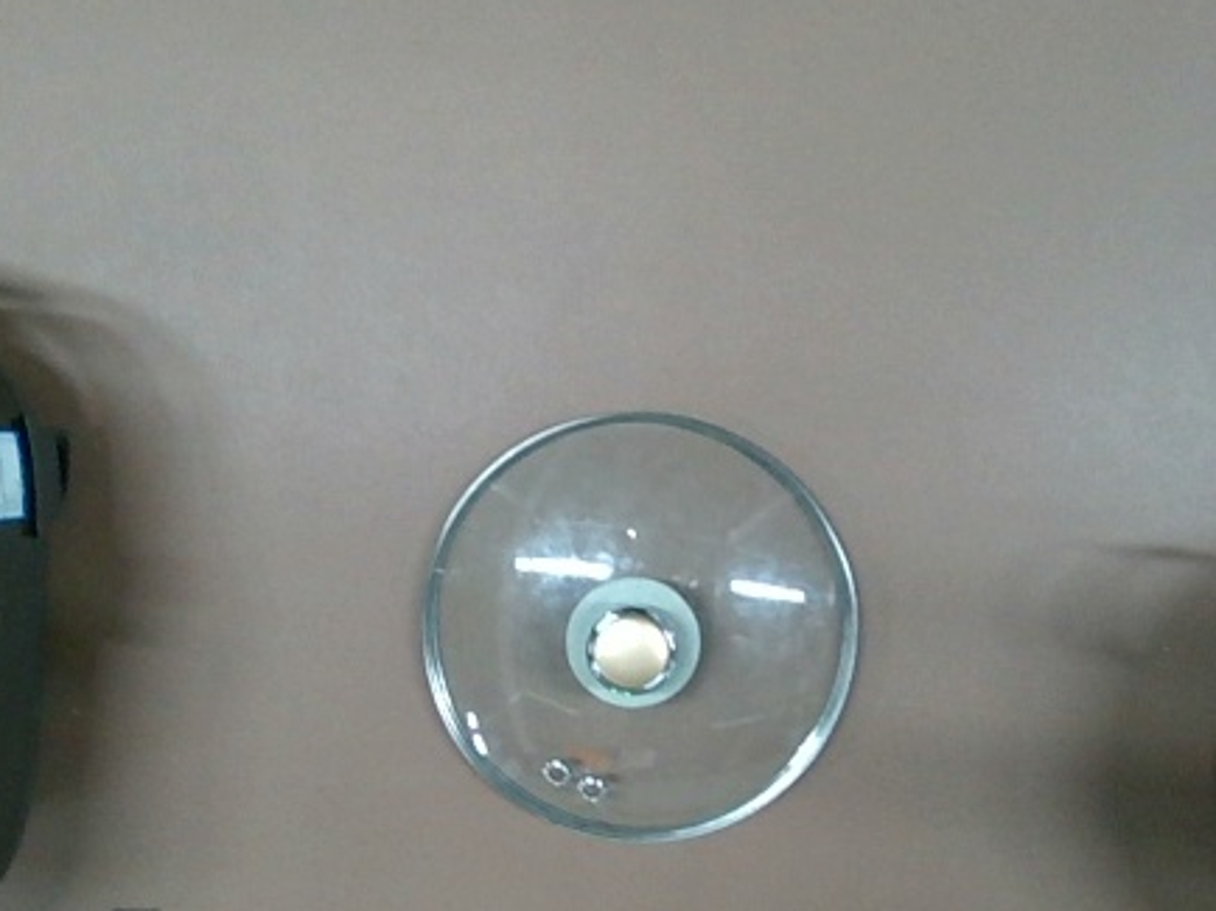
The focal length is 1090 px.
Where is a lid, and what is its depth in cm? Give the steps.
Position in the image: (643, 598)
Endpoints: (424, 626), (855, 626)
Size in pixels = 855 - 424 = 431 px
Real size ≈ 24.0 cm
Depth = focal length × real size / size in pixels = 1090 × 24.0 / 431 = 60.7 cm
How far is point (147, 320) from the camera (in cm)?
61.7
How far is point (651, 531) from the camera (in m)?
0.601
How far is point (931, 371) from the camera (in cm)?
57.6
